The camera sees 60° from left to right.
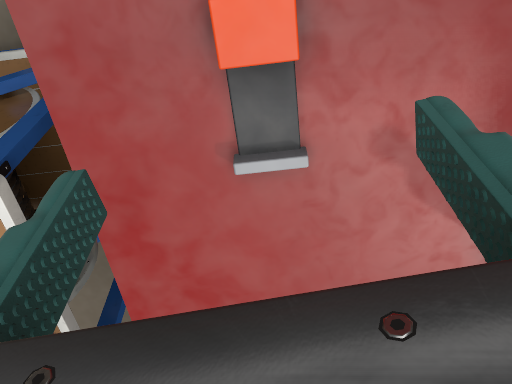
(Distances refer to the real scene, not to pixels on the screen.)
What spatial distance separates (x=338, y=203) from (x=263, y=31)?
0.189 metres

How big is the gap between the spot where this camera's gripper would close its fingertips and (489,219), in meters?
0.078

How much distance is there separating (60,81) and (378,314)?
0.363m

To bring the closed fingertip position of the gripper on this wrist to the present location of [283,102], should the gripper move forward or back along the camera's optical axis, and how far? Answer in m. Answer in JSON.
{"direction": "forward", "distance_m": 0.216}

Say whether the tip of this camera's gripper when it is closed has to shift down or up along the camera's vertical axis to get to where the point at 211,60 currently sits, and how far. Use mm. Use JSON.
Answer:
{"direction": "up", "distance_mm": 93}

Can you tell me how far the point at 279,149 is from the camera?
1.287 ft

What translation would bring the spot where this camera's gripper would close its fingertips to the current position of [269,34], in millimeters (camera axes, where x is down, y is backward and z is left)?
(-97, -153, -11)

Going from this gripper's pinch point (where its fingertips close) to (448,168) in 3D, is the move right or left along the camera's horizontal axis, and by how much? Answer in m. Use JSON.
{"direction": "right", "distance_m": 0.054}

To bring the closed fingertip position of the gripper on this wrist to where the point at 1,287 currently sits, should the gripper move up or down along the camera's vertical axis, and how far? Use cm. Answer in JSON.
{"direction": "down", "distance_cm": 3.3}

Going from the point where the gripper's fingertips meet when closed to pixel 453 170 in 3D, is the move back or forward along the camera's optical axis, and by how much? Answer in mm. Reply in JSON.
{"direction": "back", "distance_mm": 37}

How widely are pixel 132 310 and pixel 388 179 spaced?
31.4 centimetres

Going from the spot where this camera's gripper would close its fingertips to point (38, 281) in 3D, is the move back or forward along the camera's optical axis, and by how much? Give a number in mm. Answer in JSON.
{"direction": "back", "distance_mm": 36}

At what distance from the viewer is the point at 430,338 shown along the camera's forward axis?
5.5cm

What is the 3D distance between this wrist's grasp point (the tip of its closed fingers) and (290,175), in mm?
262

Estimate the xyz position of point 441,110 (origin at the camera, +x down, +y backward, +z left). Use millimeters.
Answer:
(-24, -130, -54)

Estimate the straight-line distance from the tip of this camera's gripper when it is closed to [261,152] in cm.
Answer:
24.3

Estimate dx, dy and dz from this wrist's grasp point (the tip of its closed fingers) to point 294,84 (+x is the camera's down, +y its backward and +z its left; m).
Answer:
(-0.076, -0.208, -0.033)

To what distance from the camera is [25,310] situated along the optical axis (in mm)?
109

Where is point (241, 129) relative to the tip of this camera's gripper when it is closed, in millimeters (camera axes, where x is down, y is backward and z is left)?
(-43, -229, 10)

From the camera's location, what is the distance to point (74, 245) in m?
0.137
